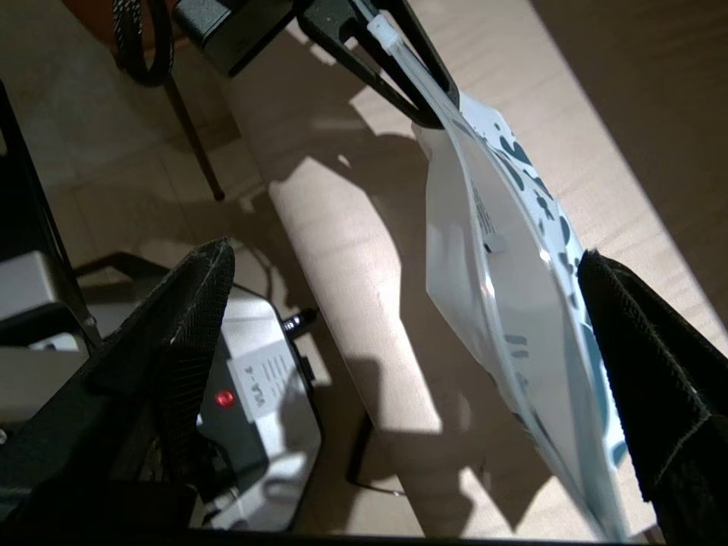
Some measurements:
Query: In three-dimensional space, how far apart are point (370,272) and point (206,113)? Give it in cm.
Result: Around 99.6 centimetres, point to point.
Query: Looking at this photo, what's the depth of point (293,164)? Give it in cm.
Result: Somewhere near 31.0 centimetres.
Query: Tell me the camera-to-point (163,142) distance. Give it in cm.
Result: Around 112.5 centimetres.
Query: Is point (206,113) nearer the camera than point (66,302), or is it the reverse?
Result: Looks like point (66,302).
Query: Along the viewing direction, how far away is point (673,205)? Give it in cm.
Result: Around 30.5 centimetres.
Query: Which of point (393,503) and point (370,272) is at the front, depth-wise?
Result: Point (370,272).
